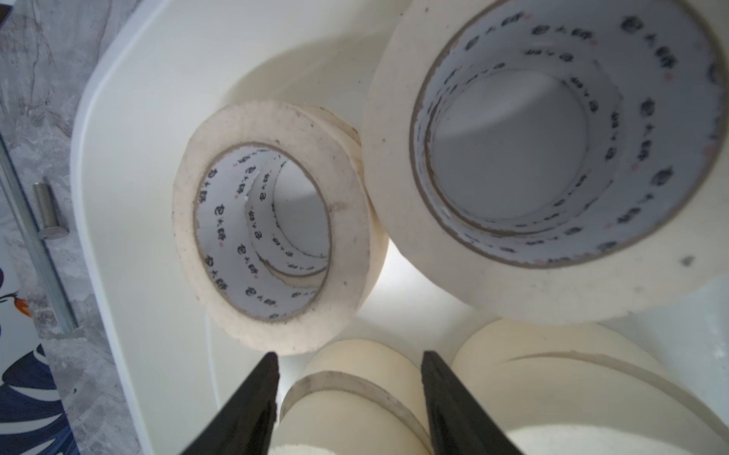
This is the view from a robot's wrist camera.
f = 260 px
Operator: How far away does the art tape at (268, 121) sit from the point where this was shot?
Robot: 11.0 centimeters.
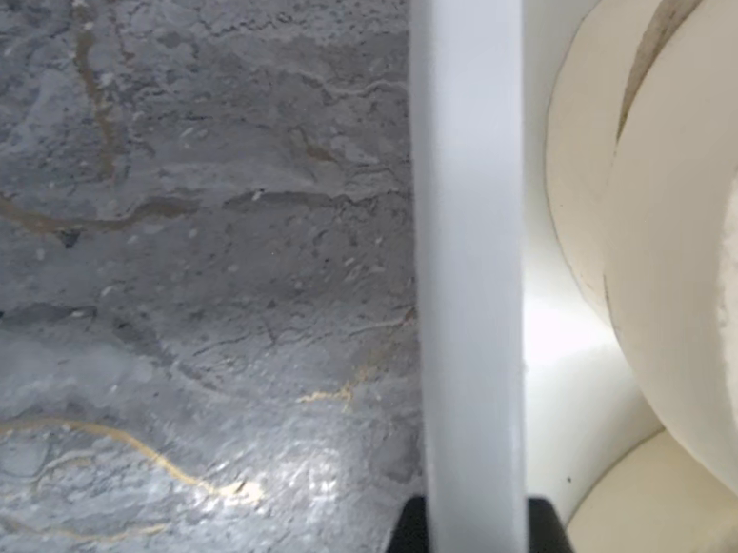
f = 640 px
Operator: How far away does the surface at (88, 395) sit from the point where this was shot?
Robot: 15.4 centimeters.
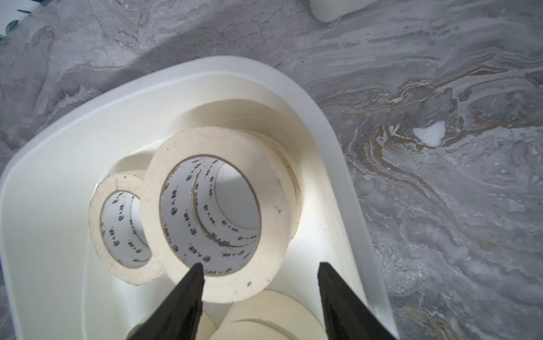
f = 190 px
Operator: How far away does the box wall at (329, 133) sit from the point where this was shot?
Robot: 9.0 centimeters.
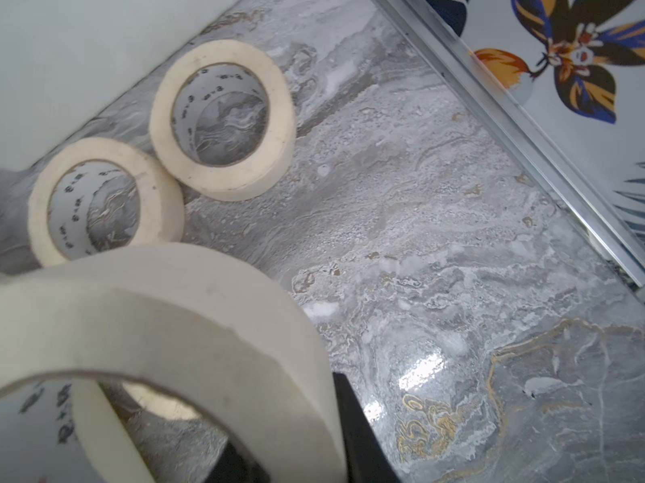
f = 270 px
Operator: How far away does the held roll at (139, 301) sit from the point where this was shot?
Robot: 4.9 centimeters.
